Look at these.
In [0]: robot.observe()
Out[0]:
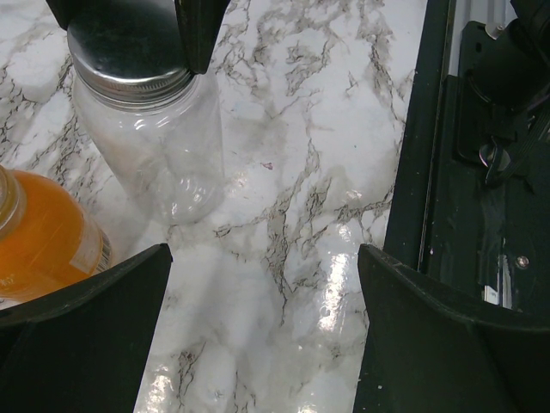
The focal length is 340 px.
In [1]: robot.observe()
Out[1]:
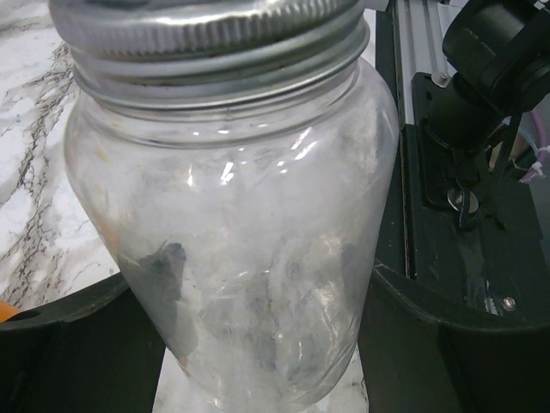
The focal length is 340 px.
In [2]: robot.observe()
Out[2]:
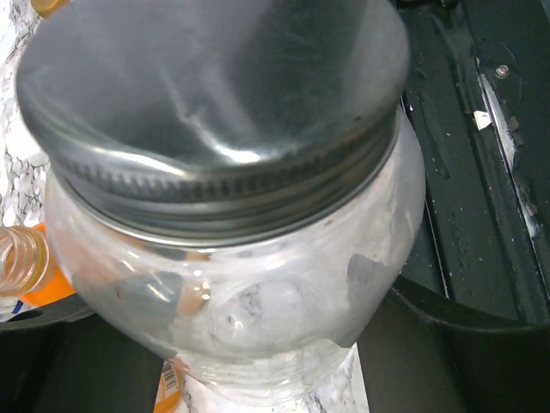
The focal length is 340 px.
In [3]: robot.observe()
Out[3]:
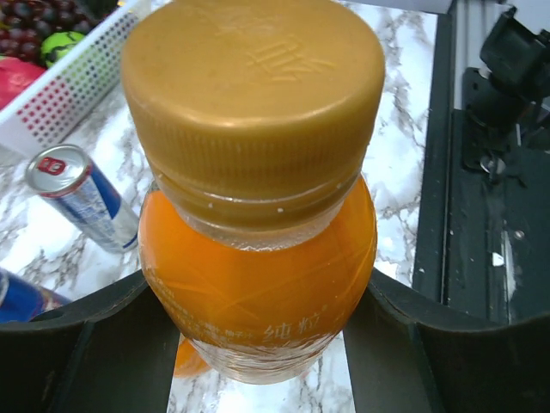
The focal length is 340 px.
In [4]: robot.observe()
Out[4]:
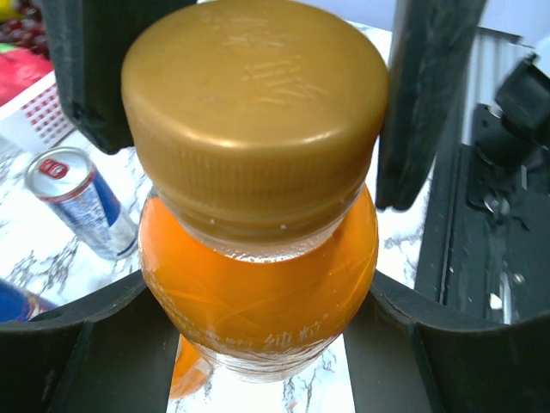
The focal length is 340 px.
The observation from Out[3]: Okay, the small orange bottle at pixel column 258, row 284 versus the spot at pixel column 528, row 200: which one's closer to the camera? The small orange bottle at pixel column 258, row 284
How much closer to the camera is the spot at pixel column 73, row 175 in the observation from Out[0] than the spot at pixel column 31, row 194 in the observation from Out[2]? 2.7 in
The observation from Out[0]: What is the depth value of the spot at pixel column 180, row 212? 9.4 in
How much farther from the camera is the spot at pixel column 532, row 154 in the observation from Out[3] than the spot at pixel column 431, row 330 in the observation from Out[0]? 14.2 in
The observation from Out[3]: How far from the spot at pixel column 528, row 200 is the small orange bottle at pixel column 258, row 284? 18.3 in
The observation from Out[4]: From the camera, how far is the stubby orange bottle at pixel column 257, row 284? 2.8 in
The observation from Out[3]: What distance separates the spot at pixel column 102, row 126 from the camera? 19.1 in
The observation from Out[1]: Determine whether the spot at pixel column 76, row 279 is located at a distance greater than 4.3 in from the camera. Yes
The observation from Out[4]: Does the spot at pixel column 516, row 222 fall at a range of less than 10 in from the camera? No
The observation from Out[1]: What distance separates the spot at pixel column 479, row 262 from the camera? 11.5 in
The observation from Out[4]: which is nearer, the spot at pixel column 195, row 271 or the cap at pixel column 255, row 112 The cap at pixel column 255, row 112
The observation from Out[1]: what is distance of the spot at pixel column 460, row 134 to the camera 13.0 in
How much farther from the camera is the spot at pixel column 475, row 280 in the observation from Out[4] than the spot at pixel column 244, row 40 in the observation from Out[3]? 13.4 in
